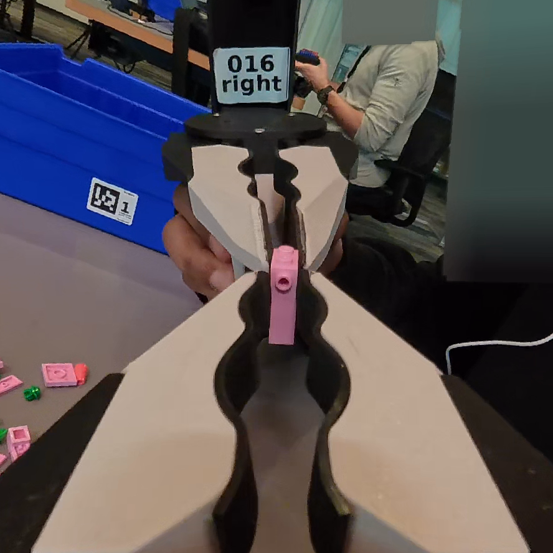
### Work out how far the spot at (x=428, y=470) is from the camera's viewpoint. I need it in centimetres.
7.2 centimetres

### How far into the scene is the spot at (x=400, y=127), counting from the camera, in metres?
1.841 metres

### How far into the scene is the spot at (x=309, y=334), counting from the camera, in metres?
0.126 metres

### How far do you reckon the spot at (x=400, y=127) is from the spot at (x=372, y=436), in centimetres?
189.4 centimetres

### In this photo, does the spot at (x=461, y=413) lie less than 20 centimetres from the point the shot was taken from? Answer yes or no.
yes

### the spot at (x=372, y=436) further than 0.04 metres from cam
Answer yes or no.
yes

